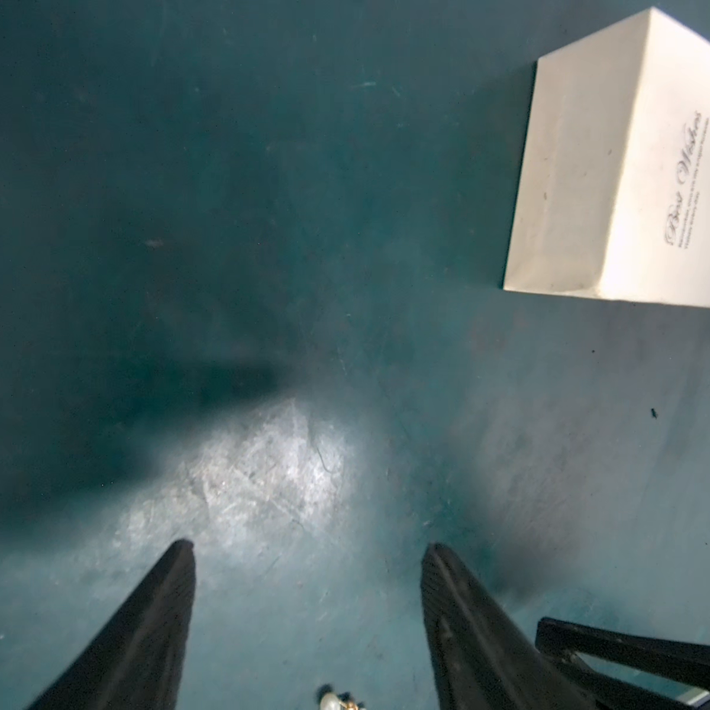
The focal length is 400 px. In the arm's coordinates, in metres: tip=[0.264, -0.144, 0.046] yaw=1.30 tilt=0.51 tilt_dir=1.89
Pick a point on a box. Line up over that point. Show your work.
Box: pixel (652, 112)
Spot straight below the gripper: (263, 493)
Offset right in the picture ≈ 0.116 m
Offset up in the picture ≈ 0.110 m
Picture right, in the arm's axes = (cos(yaw), sin(yaw)) = (cos(1.30), sin(1.30)) = (0.267, 0.964)
Picture up, in the arm's axes = (-sin(yaw), cos(yaw)) = (-0.964, 0.267)
Move = offset right × picture right + offset up × picture up = 0.116 × (0.267, 0.964) + 0.110 × (-0.964, 0.267) = (-0.075, 0.141) m
Target = tip + move = (0.264, -0.144) + (-0.075, 0.141) = (0.189, -0.003) m
Distance to move = √((-0.075)² + 0.141²) = 0.160 m
Lined up already (within 0.02 m)? 0.160 ≥ 0.02, so no
